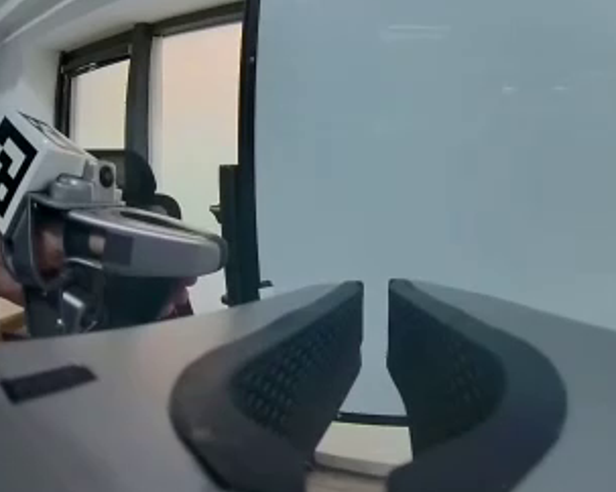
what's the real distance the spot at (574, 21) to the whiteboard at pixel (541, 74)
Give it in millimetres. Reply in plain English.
The whiteboard at pixel (541, 74) lies at a distance from the spot at (574, 21) of about 77 mm.
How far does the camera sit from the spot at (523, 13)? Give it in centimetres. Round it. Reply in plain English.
Measured from the camera, the spot at (523, 13) is 20 cm away.
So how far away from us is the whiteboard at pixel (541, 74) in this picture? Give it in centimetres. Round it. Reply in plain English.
From the viewpoint of this photo, the whiteboard at pixel (541, 74) is 21 cm away.
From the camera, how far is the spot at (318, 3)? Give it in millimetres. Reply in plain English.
From where the picture was taken, the spot at (318, 3) is about 258 mm away.
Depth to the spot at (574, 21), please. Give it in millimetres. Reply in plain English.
The estimated depth of the spot at (574, 21) from the camera is 179 mm.
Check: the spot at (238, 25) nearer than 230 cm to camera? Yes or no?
yes
